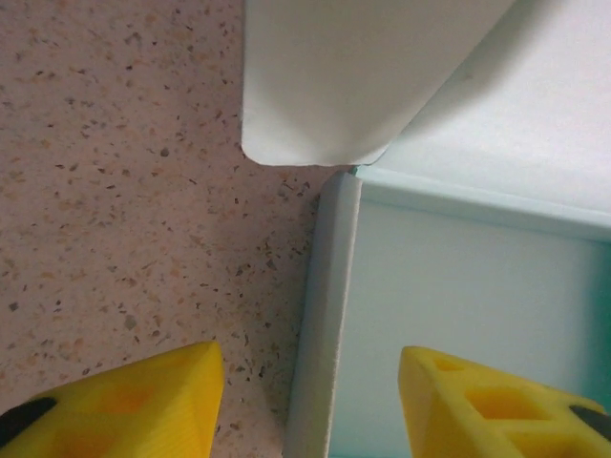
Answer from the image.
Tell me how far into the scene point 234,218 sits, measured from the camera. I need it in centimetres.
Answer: 13.9 centimetres
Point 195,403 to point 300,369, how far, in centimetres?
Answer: 5.9 centimetres
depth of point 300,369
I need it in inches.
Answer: 5.0 inches
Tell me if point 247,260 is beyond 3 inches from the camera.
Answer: yes
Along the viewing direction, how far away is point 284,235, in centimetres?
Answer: 14.2 centimetres
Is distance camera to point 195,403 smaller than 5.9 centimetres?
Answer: no
